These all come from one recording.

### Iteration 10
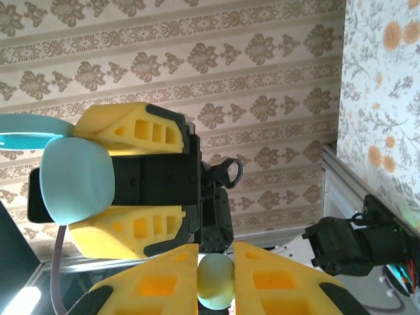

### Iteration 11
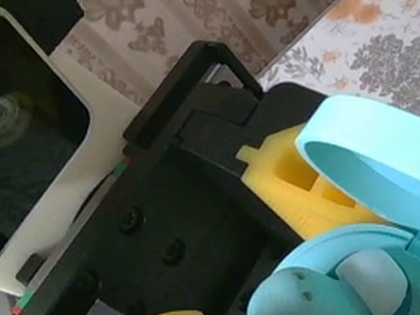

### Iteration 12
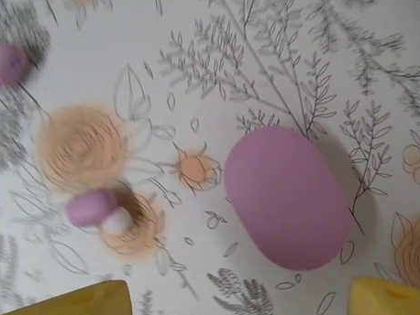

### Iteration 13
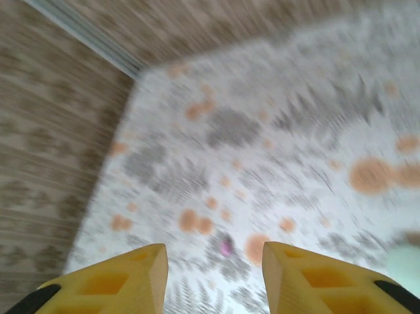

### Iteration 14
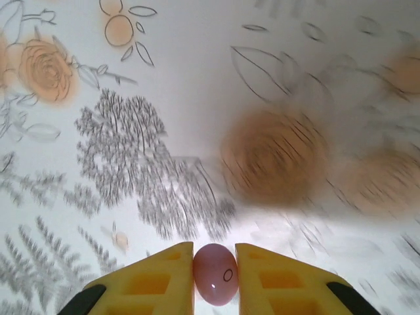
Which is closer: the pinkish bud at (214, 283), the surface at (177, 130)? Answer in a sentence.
From the camera's viewpoint, the closer of the pinkish bud at (214, 283) and the surface at (177, 130) is the pinkish bud at (214, 283).
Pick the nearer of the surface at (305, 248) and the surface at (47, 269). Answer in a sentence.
Of the surface at (305, 248) and the surface at (47, 269), the shallower in depth is the surface at (305, 248).
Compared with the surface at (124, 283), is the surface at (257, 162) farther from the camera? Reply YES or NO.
YES
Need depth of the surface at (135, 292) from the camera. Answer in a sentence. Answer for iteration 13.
The surface at (135, 292) has a depth from the camera of 6.0 centimeters.
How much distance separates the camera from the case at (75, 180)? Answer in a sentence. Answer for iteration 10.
Relative to the camera, the case at (75, 180) sits at a depth of 10.2 centimeters.
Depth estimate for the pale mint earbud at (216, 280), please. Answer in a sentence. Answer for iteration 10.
Along the camera's viewing axis, the pale mint earbud at (216, 280) is 8.3 centimeters out.
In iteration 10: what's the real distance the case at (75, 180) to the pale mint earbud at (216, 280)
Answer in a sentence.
The case at (75, 180) and the pale mint earbud at (216, 280) sit about 6.7 centimeters from each other.
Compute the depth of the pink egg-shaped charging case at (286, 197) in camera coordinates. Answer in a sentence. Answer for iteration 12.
The distance between the lens and the pink egg-shaped charging case at (286, 197) is 13.7 centimeters.
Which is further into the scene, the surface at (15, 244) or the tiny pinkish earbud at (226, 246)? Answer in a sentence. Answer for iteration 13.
From the camera's viewpoint, the farther of the surface at (15, 244) and the tiny pinkish earbud at (226, 246) is the surface at (15, 244).
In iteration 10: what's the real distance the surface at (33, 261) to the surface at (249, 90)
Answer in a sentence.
The vector from the surface at (33, 261) to the surface at (249, 90) has a length of 89.0 centimeters.
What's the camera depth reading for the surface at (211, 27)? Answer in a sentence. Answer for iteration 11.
Looking through the camera, the surface at (211, 27) is about 73.8 centimeters away.
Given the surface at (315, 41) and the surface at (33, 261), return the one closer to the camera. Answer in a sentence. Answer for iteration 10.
When the surface at (315, 41) and the surface at (33, 261) are compared by distance to the camera, the closer is the surface at (315, 41).
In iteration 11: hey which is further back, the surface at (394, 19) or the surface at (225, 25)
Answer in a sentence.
In terms of distance to the camera, between the surface at (394, 19) and the surface at (225, 25) the larger belongs to the surface at (225, 25).
